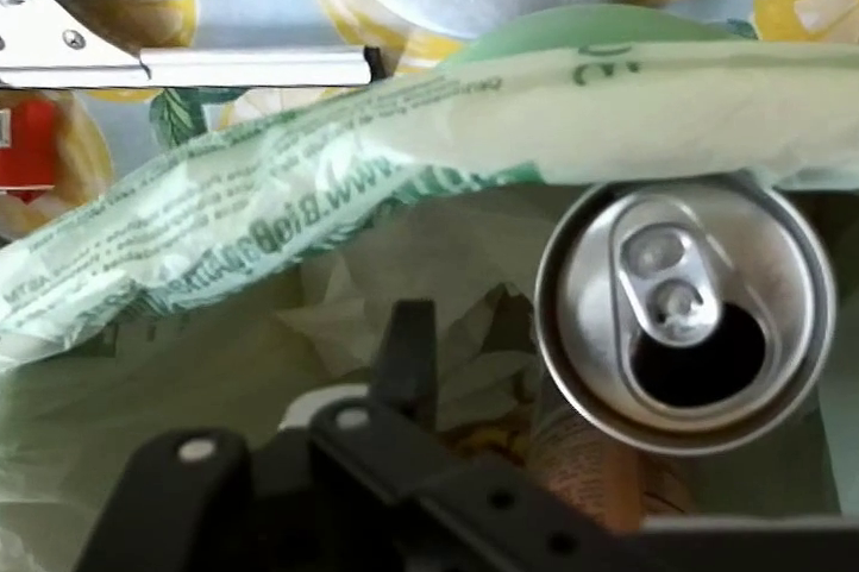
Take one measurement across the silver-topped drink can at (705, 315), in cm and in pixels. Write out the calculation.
Actual span ≈ 5.3 cm
Edge pixels: (534, 329), (833, 306)
Span in pixels = √((833 − 534)² + (329 − 306)²) = 300 px
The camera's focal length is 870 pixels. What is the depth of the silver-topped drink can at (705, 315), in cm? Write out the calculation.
Distance = focal length × actual span ÷ span in pixels = 870 × 5.3 ÷ 300 = 15.4 cm
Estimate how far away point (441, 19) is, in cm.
33.6
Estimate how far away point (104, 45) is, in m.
0.365
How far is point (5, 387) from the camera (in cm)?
18.5
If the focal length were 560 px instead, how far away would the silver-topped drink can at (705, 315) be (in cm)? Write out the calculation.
Distance = focal length × actual span ÷ span in pixels = 560 × 5.3 ÷ 300 = 9.9 cm
